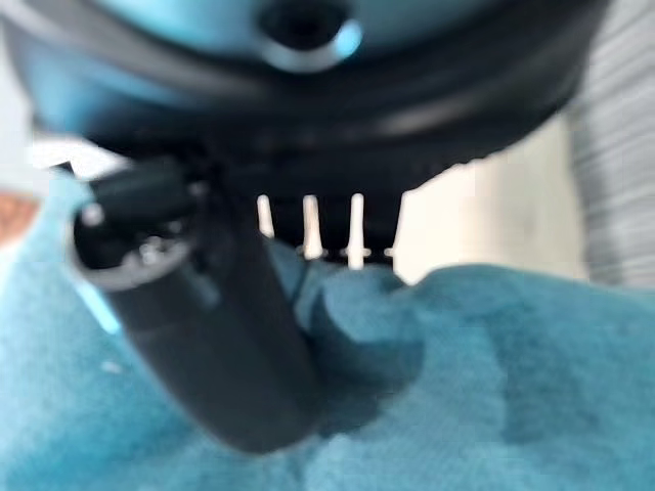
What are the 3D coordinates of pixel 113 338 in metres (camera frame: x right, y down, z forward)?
(-0.068, 0.026, 0.099)

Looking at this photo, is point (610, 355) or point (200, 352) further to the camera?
point (610, 355)

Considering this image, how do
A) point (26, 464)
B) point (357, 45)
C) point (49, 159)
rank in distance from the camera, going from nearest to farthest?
point (357, 45) → point (49, 159) → point (26, 464)

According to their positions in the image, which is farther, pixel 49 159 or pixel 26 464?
pixel 26 464

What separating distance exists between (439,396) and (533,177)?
1.648ft

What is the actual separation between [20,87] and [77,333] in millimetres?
84

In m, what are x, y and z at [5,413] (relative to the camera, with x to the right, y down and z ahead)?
(-0.105, 0.051, 0.099)

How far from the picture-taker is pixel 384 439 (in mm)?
101

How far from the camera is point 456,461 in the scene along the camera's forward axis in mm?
93

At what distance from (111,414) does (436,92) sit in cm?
12.9

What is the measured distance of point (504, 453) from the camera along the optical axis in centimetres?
9.2

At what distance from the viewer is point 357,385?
108 millimetres

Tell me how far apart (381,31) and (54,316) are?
0.13 m

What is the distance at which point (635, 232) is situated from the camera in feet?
1.78

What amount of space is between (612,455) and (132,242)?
0.14 metres

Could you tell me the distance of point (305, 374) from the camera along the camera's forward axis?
0.10 metres

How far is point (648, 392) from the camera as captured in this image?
0.10m

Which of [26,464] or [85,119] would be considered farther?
[26,464]

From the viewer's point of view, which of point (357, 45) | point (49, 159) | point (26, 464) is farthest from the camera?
point (26, 464)

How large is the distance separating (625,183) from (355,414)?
0.74 m

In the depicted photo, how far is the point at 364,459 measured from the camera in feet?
0.33

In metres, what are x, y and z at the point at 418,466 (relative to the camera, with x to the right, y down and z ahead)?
(0.028, 0.064, 0.095)

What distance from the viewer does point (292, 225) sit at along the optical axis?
0.12 m
